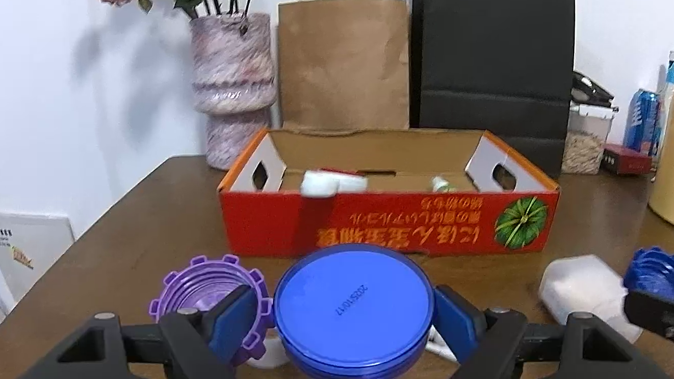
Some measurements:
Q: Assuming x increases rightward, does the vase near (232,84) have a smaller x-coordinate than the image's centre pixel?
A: yes
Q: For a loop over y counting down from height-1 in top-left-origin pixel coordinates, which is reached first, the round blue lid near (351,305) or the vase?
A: the round blue lid
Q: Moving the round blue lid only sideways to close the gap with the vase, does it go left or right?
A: left
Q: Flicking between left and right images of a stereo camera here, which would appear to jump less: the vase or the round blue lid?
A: the vase
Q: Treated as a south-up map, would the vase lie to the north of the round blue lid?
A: no
